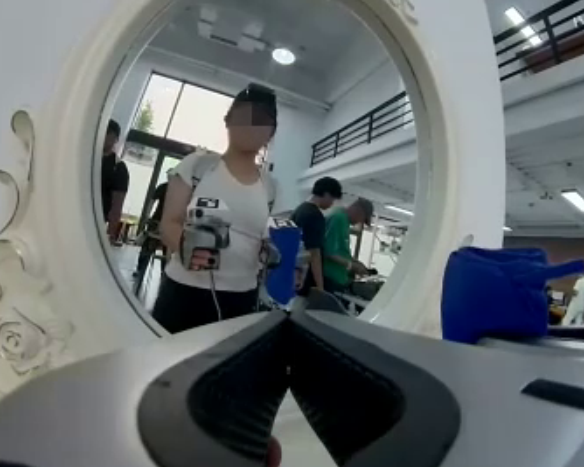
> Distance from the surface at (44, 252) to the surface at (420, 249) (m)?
My estimate is 0.45m.
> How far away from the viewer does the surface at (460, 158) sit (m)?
Somewhere near 0.36m.
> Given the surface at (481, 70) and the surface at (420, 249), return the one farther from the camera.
The surface at (481, 70), I'd say.
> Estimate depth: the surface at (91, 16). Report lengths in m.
It's about 0.18m away.
